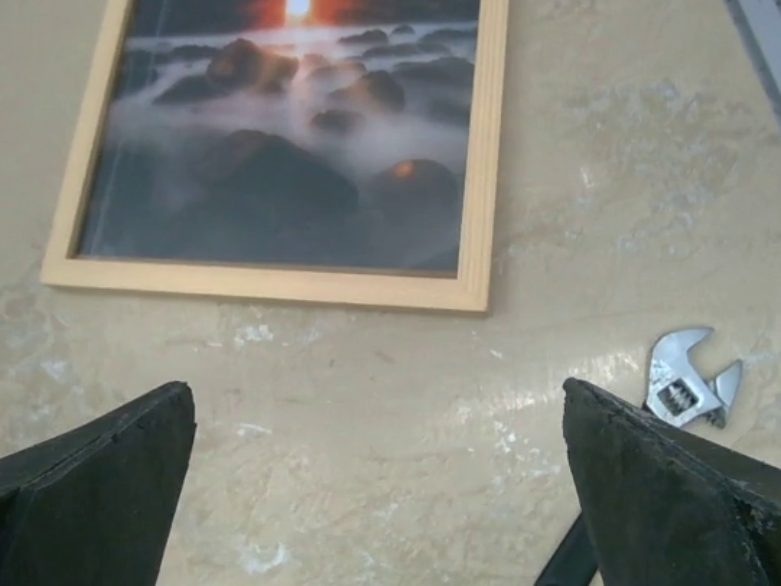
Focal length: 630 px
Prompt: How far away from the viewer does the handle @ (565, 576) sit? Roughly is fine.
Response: That's 36 centimetres.

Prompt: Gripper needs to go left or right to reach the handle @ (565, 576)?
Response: Easy: right.

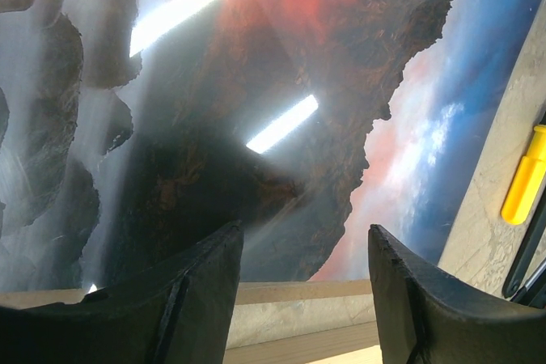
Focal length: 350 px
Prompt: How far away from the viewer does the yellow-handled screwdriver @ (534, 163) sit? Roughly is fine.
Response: That's 27 centimetres.

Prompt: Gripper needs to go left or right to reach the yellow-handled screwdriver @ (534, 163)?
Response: Easy: right.

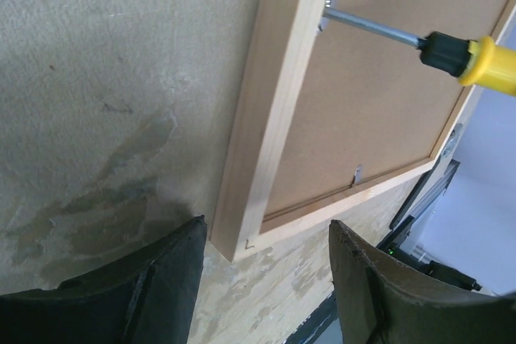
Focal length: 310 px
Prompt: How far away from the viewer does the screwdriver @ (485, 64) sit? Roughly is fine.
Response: That's 11 centimetres.

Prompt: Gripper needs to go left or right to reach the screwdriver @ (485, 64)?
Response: Easy: right.

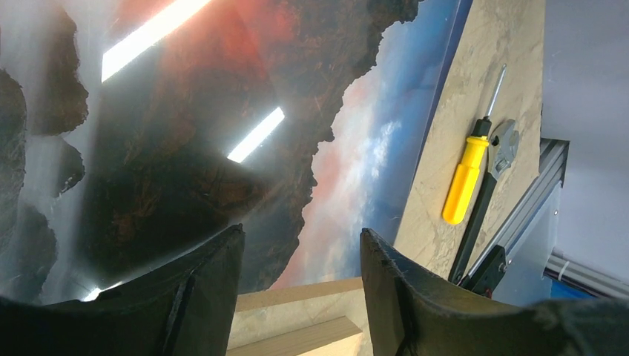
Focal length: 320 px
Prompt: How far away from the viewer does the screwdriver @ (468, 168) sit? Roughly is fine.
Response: That's 29 centimetres.

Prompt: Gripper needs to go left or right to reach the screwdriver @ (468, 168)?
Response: Easy: right.

